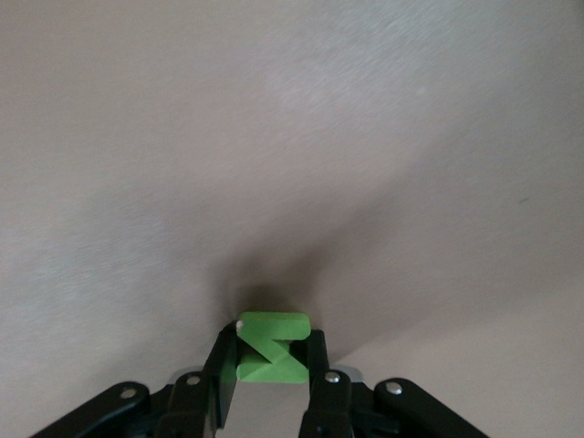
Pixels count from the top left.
### How much distance separates the camera from point (259, 277)?
~15.3 centimeters

### what depth is point (117, 132) at
~14.3 centimeters

### how far apart point (557, 88) and point (259, 277)
~14.2 centimeters

